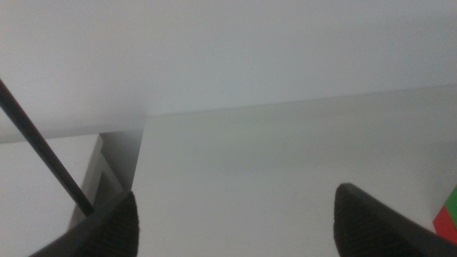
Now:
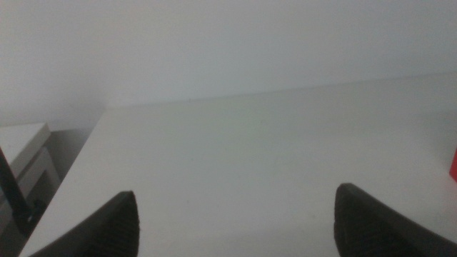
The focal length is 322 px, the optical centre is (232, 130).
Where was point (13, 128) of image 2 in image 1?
[72, 140]
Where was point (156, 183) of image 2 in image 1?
[201, 217]
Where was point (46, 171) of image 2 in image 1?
[104, 173]
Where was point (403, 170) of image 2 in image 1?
hidden
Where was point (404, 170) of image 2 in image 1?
hidden
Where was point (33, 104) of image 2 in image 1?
[84, 117]
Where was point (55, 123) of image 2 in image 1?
[104, 130]
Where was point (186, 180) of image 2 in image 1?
[225, 215]
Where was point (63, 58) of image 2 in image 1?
[108, 82]
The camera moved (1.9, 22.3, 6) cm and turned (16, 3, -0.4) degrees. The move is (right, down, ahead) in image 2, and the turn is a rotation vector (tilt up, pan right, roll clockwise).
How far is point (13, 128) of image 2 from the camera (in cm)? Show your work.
Match in image 1: (72, 140)
Lens distortion: small
Corrected for the turn = (72, 140) rotated by (-16, -3, 0.4) degrees = (41, 234)
Disparity in y = 234 - 128 = 106 px
Pixels from centre = 234 - 130 = 104 px
Depth = (focal length × move down - pixels from centre × move ahead) / disparity = (322 × 22.3 - 104 × 6) / 106 = (7180.6 - 624) / 106 = 6556.6 / 106 = 61.9 cm
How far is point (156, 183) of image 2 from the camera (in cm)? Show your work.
Match in image 1: (201, 217)
Lens distortion: small
Corrected for the turn = (201, 217) rotated by (-16, -3, 0.4) degrees = (178, 325)
Disparity in y = 325 - 183 = 142 px
Pixels from centre = 325 - 130 = 195 px
Depth = (focal length × move down - pixels from centre × move ahead) / disparity = (322 × 22.3 - 195 × 6) / 142 = (7180.6 - 1170) / 142 = 6010.6 / 142 = 42.3 cm
